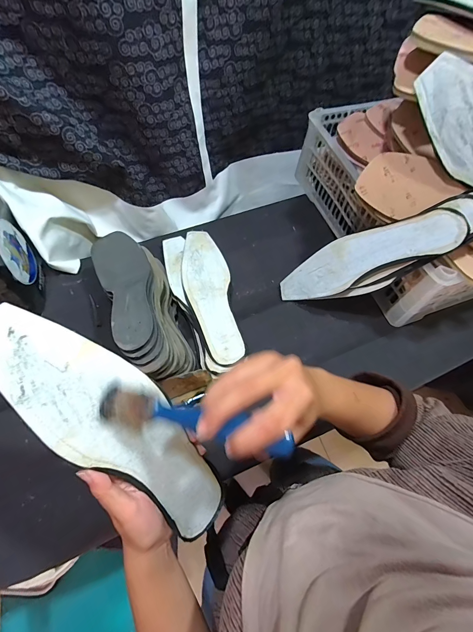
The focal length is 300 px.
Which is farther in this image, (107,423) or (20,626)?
(20,626)

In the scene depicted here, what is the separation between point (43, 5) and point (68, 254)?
1.213 ft

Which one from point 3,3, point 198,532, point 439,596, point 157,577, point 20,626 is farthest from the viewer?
point 20,626

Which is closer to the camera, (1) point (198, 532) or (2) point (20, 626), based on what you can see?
(1) point (198, 532)

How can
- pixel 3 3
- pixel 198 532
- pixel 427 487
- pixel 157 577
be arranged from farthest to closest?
pixel 3 3 → pixel 198 532 → pixel 157 577 → pixel 427 487

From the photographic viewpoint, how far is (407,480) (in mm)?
254

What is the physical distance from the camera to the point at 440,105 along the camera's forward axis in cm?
38.3

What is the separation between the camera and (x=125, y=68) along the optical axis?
499mm

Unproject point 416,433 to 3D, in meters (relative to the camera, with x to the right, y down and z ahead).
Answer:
(0.197, 0.128, 0.331)

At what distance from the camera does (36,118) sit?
0.446 m

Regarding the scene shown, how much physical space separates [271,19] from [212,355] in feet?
2.120

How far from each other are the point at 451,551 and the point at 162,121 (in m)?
0.717

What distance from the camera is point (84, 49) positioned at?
476 millimetres

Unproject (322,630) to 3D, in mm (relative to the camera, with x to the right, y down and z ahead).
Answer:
(55, 201, 193)

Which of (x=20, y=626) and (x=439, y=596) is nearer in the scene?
(x=439, y=596)

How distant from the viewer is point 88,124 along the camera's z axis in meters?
0.574

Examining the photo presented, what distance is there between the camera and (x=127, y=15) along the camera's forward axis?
44.9 cm

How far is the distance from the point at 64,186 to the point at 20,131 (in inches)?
5.36

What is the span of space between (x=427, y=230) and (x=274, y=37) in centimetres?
51.2

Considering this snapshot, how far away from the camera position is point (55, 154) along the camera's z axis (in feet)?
1.669

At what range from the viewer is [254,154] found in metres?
0.816

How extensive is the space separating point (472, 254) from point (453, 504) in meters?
0.350

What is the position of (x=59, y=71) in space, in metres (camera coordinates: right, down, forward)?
(-0.299, -0.411, 0.509)
